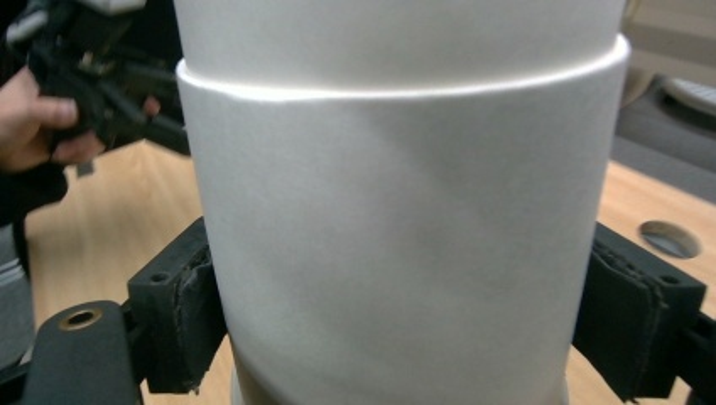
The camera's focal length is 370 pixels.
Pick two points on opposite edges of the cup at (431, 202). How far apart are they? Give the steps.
Physical size ≈ 6.1 cm
Endpoints: (203, 202), (598, 202)
Size in pixels = 598 - 203 = 395 px
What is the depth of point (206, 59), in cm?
4.7
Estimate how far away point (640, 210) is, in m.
0.38
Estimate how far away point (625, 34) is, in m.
1.26
